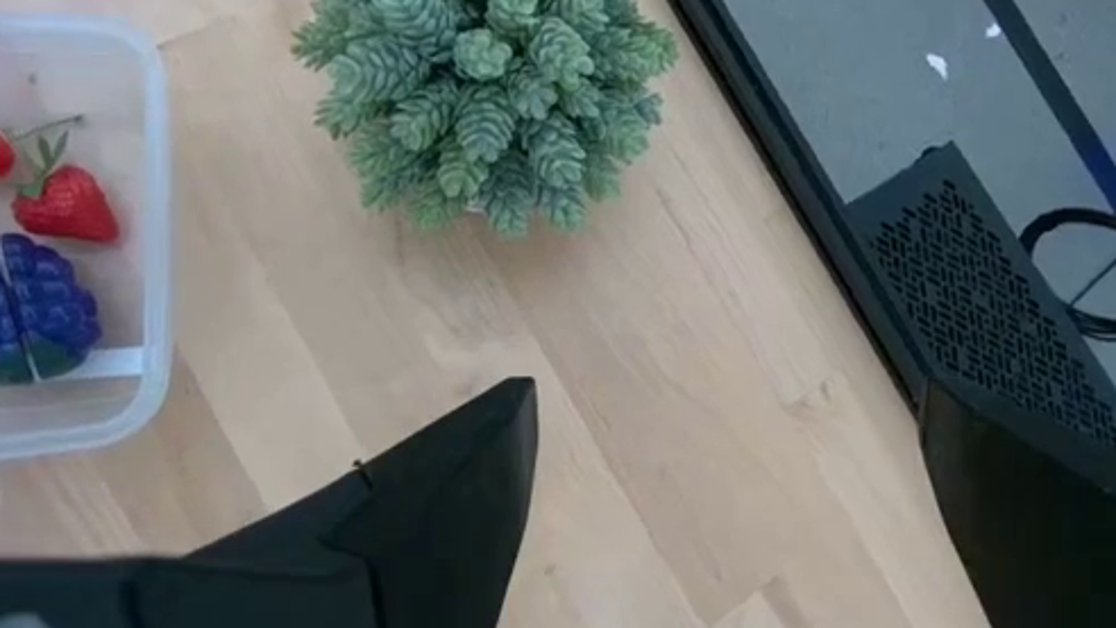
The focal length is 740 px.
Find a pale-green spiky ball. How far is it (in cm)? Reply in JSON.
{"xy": [484, 41], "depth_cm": 24.8}
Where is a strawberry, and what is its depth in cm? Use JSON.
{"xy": [60, 205], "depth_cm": 30.4}
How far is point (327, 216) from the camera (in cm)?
35.4
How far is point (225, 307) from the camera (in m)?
0.335
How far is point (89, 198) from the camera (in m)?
0.312
